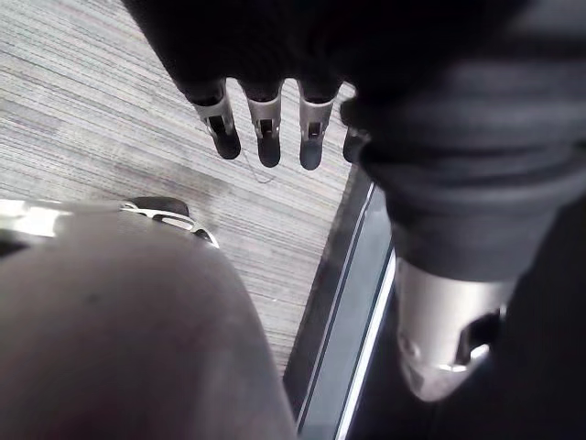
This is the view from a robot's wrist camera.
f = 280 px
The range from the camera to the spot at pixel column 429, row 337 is 0.088 m.
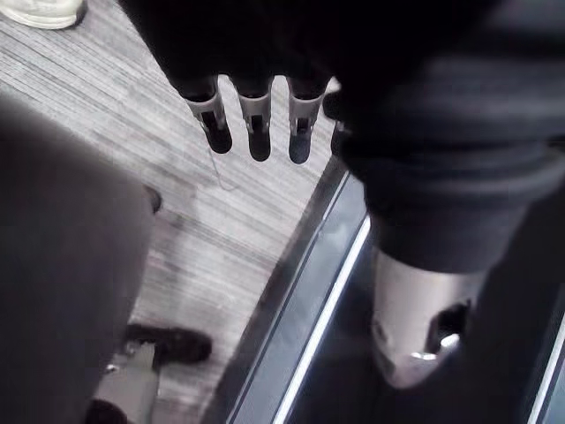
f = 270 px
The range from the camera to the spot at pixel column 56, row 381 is 0.101 m.
